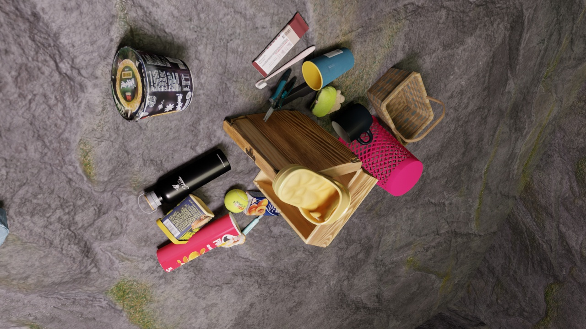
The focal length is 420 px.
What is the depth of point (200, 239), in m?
1.10
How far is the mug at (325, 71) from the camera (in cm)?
106.9
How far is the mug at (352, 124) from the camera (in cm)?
123.5
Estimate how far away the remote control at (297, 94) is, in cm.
109.6
